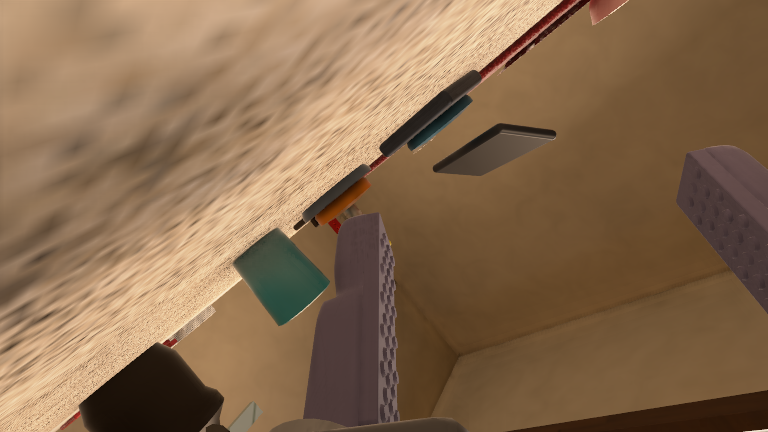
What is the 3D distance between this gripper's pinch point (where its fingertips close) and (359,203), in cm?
637.1

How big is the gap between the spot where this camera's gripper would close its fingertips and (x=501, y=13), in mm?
163

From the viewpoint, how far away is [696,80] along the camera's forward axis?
3.954 meters

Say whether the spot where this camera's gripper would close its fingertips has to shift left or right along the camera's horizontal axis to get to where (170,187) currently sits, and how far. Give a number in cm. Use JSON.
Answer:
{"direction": "left", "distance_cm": 4.1}

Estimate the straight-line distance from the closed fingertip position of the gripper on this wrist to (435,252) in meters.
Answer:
6.190

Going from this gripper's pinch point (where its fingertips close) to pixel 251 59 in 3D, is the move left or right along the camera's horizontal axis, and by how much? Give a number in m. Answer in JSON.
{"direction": "left", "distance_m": 0.019}

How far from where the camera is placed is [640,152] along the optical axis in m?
4.435

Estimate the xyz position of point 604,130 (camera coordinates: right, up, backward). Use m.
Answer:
(2.224, 0.863, -4.494)

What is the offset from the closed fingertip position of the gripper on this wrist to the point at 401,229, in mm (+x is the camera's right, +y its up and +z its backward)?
(248, -188, -6219)

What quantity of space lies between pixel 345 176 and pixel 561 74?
445.8cm

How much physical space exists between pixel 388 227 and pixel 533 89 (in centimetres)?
276.9

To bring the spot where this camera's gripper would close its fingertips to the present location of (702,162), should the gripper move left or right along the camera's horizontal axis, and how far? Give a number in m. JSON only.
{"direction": "right", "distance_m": 0.069}

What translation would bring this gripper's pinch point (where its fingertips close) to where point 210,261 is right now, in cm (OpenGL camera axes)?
(-10.7, -2.3, -15.2)

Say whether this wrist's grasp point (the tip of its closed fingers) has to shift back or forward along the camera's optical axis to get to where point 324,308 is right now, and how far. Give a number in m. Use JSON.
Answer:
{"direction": "back", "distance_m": 0.026}

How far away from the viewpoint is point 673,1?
148.57 inches

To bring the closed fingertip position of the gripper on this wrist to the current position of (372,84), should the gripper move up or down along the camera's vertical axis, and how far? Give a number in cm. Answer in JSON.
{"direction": "up", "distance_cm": 4.6}

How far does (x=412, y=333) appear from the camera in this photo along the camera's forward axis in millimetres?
6602

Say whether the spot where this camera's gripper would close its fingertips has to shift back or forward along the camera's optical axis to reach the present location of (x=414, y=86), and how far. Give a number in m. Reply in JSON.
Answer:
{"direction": "forward", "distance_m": 0.114}

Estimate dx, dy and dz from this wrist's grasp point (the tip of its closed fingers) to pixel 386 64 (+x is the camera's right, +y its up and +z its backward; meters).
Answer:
(-0.001, 0.048, -0.009)

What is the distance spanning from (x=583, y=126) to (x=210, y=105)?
504.1 cm
